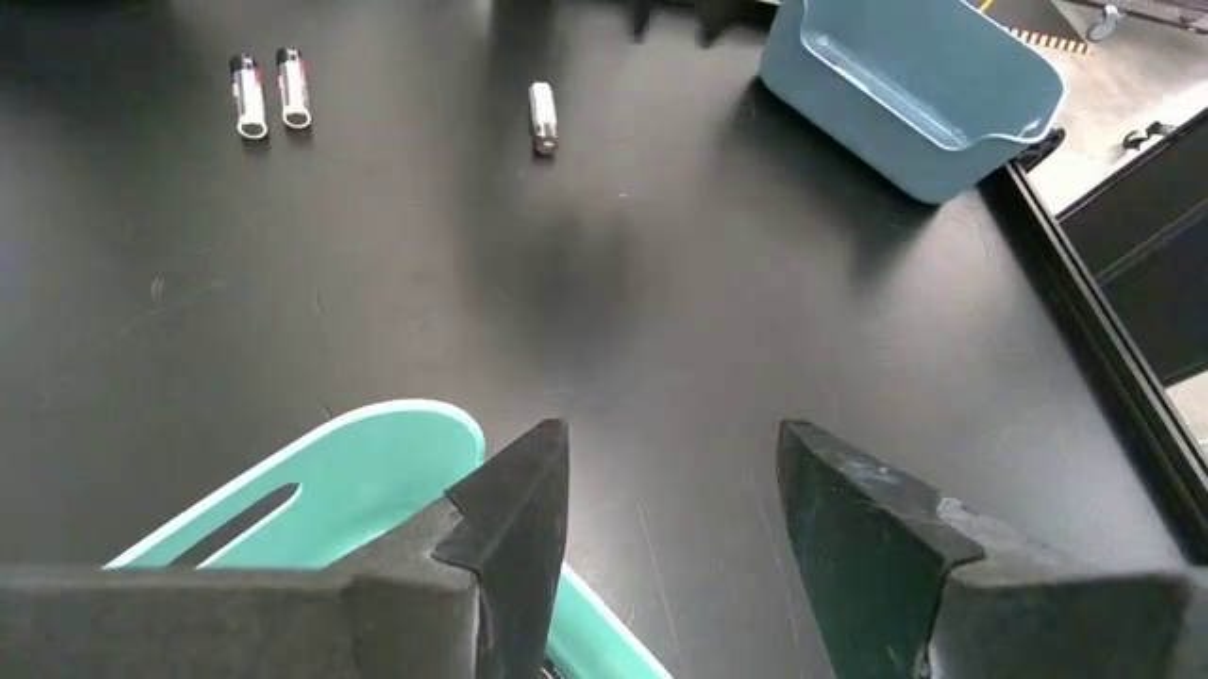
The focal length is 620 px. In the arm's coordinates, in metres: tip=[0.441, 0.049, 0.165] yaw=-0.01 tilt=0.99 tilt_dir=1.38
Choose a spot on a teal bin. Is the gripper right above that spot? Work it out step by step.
Teal bin: at (380, 461)
Going straight down, the gripper lands at: (524, 626)
Error right in the image ≈ -0.061 m
Error up in the image ≈ 0.037 m
Image right, in the arm's axes = (cos(yaw), sin(yaw)) = (cos(-0.01), sin(-0.01)) = (1.000, -0.010)
Image up, in the arm's axes = (-sin(yaw), cos(yaw)) = (0.010, 1.000)
Move = error right × image right + error up × image up = -0.061 × (1.000, -0.010) + 0.037 × (0.010, 1.000) = (-0.061, 0.038) m
Goal = tip + move = (0.441, 0.049) + (-0.061, 0.038) = (0.380, 0.087) m
Length of the move = √((-0.061)² + 0.038²) = 0.072 m
Lined up (within 0.02 m)? 0.072 ≥ 0.02, so no
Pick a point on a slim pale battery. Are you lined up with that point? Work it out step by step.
Slim pale battery: at (542, 112)
Going straight down, the gripper lands at: (524, 626)
Error right in the image ≈ -0.018 m, after correcting for the viewing angle (in raw pixels, the point is right of the landing spot)
Error up in the image ≈ 0.291 m
Image right, in the arm's axes = (cos(yaw), sin(yaw)) = (cos(-0.01), sin(-0.01)) = (1.000, -0.010)
Image up, in the arm's axes = (-sin(yaw), cos(yaw)) = (0.010, 1.000)
Move = error right × image right + error up × image up = -0.018 × (1.000, -0.010) + 0.291 × (0.010, 1.000) = (-0.015, 0.291) m
Goal = tip + move = (0.441, 0.049) + (-0.015, 0.291) = (0.426, 0.340) m
Length of the move = √((-0.015)² + 0.291²) = 0.291 m
Lined up (within 0.02 m)? 0.291 ≥ 0.02, so no
